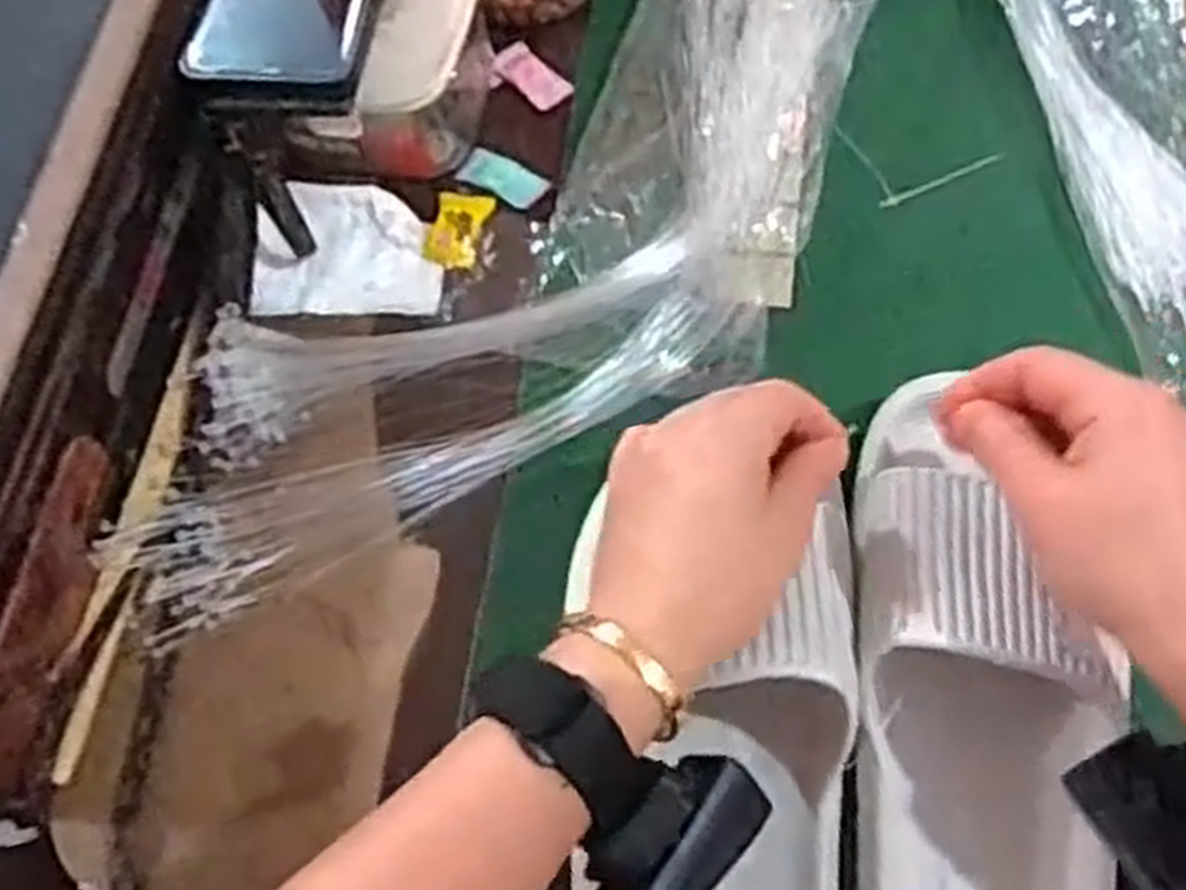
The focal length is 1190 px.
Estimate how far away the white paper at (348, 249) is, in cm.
57.9
